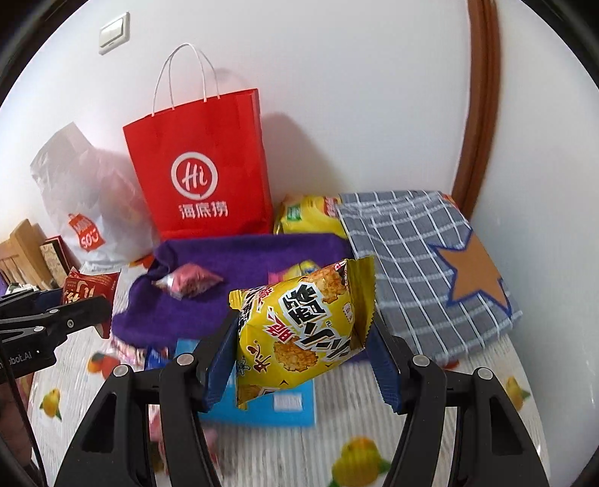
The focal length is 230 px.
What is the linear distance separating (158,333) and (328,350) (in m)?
0.27

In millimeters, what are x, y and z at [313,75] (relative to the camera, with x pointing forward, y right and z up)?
(350, 25, 313)

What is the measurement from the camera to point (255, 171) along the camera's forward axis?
0.34 meters

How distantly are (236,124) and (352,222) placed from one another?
0.23 m

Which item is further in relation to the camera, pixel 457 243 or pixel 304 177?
pixel 304 177

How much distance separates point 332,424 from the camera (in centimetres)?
19.6

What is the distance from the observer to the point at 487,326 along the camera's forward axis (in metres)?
0.24

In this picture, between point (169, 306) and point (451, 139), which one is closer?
point (169, 306)

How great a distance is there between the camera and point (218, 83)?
334mm

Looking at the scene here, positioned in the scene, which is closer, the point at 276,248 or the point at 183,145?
the point at 183,145

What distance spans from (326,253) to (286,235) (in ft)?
0.25

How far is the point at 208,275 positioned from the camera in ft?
1.09

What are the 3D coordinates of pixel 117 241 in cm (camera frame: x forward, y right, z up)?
(35.5, -35.8, 0.9)

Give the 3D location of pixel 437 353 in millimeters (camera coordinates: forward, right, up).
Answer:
(219, 165, -130)

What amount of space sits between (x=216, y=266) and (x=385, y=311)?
0.28 metres

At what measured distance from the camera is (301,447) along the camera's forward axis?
176mm

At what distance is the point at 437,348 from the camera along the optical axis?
225 millimetres

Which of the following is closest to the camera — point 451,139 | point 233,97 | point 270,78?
point 233,97

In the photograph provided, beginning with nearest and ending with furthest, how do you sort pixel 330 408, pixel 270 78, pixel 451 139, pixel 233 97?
pixel 330 408, pixel 233 97, pixel 270 78, pixel 451 139

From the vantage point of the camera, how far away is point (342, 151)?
0.45 meters

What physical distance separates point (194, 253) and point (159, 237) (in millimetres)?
112

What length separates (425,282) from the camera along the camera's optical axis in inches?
12.51

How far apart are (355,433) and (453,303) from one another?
0.23 meters
